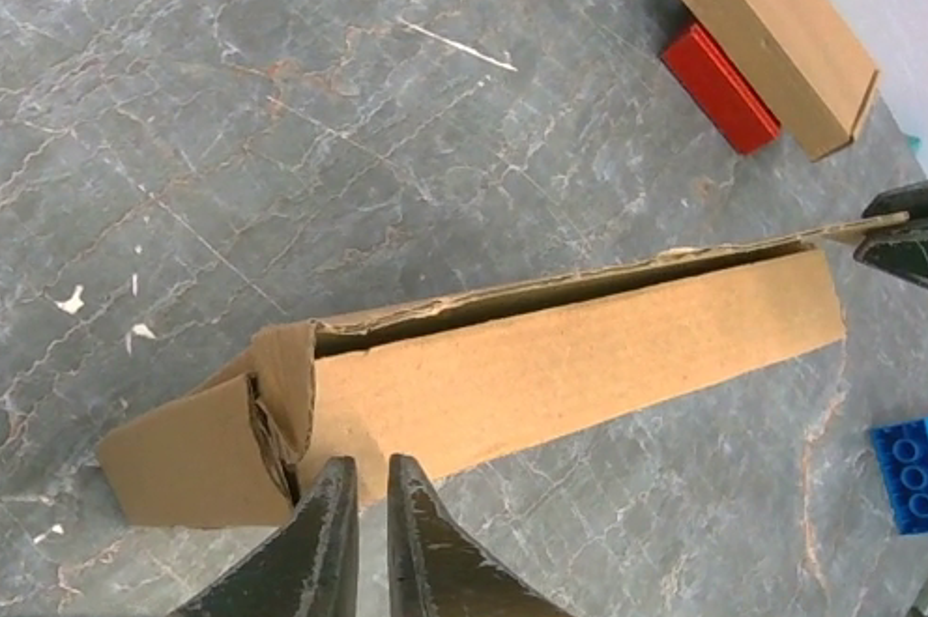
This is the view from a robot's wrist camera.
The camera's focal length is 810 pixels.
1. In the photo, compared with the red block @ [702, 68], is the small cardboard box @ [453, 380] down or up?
Down
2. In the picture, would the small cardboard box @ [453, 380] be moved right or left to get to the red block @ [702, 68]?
Right
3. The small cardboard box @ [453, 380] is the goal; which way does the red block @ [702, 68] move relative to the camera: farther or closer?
Closer
